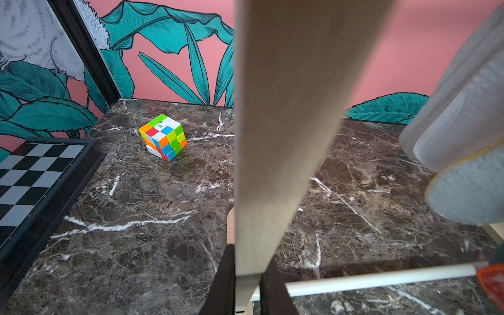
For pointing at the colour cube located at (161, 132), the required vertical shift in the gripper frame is down.
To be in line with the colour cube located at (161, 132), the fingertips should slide 15.6 cm left.
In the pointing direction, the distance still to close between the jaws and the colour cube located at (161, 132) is 24.2 cm.
